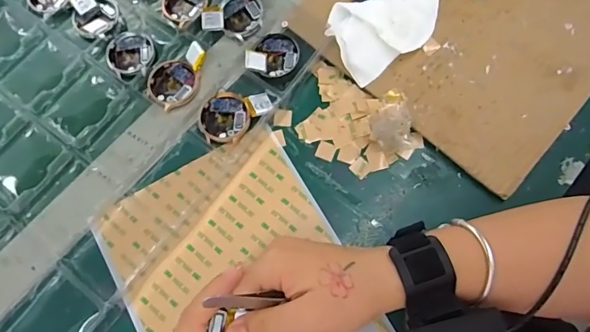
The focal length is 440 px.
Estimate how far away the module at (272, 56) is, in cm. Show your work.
Endpoints: (244, 55), (299, 55)
Physical size ≈ 4.8 cm
Size in pixels = 299 − 244 = 55 px
Distance from the camera = focal length × physical size / size in pixels = 440 × 4.8 / 55 = 38.4 cm
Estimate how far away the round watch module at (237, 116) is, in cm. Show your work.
Endpoints: (207, 143), (265, 92)
Physical size ≈ 6.5 cm
Size in pixels = √((265 − 207)² + (143 − 92)²) = 77 px
Distance from the camera = focal length × physical size / size in pixels = 440 × 6.5 / 77 = 37.1 cm
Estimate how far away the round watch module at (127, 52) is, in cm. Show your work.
Endpoints: (105, 54), (155, 54)
Physical size ≈ 4.6 cm
Size in pixels = 155 − 105 = 50 px
Distance from the camera = focal length × physical size / size in pixels = 440 × 4.6 / 50 = 40.5 cm
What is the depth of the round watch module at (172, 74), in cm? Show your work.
Endpoints: (147, 94), (205, 54)
Physical size ≈ 6.2 cm
Size in pixels = √((205 − 147)² + (94 − 54)²) = 70 px
Distance from the camera = focal length × physical size / size in pixels = 440 × 6.2 / 70 = 39.0 cm
